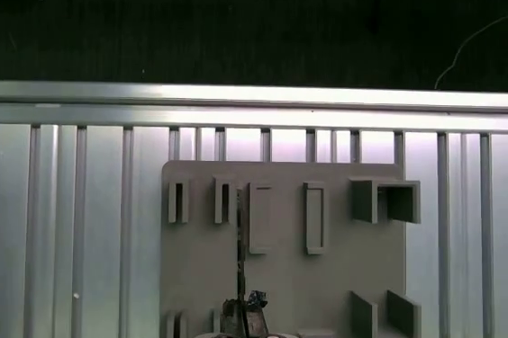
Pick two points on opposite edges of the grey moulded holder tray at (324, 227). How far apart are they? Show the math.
True size ≈ 20.8 cm
Edges: (162, 254), (405, 258)
Size in pixels = √((405 − 162)² + (258 − 254)²) = 243 px
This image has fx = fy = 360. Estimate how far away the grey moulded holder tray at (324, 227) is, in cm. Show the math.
Distance = focal length × true size ÷ size in pixels = 360 × 20.8 ÷ 243 = 30.8 cm
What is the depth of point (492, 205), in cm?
31.6
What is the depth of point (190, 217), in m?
0.299
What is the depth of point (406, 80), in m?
1.162
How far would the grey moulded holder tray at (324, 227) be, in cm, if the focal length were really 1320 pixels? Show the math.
Distance = focal length × true size ÷ size in pixels = 1320 × 20.8 ÷ 243 = 113.0 cm
